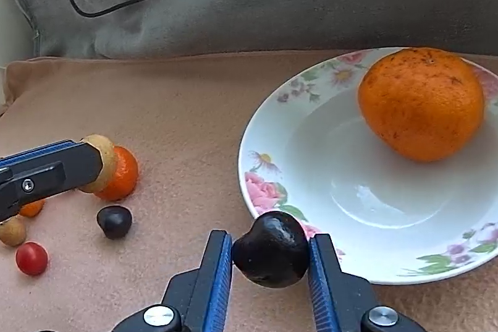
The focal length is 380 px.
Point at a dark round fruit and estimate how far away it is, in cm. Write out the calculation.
Pixel: (270, 252)
Endpoints: (251, 228), (301, 278)
Size in the image = √((301 - 251)² + (278 - 228)²) = 71 px
True size ≈ 2.3 cm
Depth = focal length × true size / size in the image = 380 × 2.3 / 71 = 12.3 cm
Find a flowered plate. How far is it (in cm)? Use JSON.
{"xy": [401, 221], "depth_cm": 19.2}
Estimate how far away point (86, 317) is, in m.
0.20
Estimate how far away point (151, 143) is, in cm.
30.3
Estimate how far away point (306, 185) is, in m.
0.22
